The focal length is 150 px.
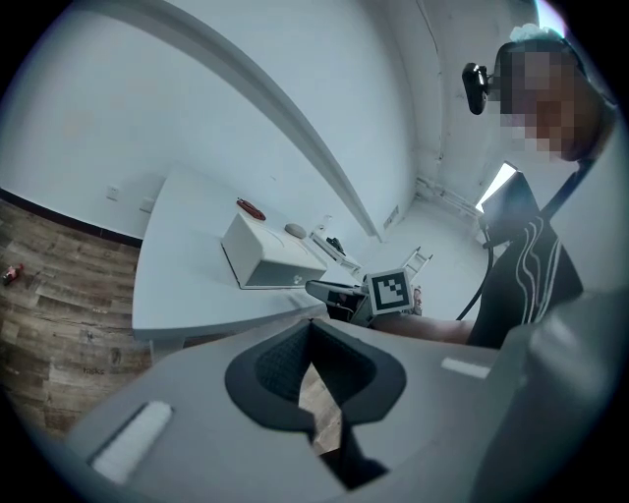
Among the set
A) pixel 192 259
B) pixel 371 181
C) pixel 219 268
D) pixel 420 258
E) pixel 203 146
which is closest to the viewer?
pixel 192 259

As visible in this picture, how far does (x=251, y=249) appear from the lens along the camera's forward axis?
0.227 meters

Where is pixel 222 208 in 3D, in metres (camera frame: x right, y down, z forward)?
(-0.343, -0.156, 0.495)

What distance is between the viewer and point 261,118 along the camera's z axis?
81.2 cm

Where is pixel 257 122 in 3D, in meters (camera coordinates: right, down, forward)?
(-0.401, -0.904, 0.813)

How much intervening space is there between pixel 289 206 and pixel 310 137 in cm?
69.3

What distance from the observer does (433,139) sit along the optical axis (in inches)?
65.12

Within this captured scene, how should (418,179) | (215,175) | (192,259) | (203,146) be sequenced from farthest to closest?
(418,179)
(215,175)
(203,146)
(192,259)

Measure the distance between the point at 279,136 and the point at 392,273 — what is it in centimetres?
126.8

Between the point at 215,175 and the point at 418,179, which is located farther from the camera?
the point at 418,179

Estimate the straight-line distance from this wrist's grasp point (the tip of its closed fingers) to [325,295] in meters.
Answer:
0.162

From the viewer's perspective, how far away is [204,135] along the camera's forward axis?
66.9 cm

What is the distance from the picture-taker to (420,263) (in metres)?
3.164

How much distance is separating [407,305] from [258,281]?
237 millimetres

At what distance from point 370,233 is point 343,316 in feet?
10.414

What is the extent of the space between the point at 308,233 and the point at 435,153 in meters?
2.652

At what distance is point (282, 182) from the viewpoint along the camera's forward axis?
1.259 meters

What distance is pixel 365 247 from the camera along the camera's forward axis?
3440 millimetres

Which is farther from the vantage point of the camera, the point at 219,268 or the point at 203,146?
the point at 203,146

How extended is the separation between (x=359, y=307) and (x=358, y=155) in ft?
5.485

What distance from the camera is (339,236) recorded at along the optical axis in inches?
96.16

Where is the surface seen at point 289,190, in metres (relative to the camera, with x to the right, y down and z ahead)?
(-0.237, -0.583, 1.360)

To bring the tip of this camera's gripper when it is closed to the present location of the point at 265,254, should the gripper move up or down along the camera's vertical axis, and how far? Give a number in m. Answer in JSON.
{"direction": "up", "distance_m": 0.046}

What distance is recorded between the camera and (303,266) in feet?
0.999

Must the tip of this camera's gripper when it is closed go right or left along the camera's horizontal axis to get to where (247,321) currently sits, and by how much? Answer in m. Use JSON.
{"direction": "left", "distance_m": 0.101}

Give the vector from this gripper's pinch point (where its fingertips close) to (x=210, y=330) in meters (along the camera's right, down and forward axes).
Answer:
(-0.131, 0.043, 0.034)
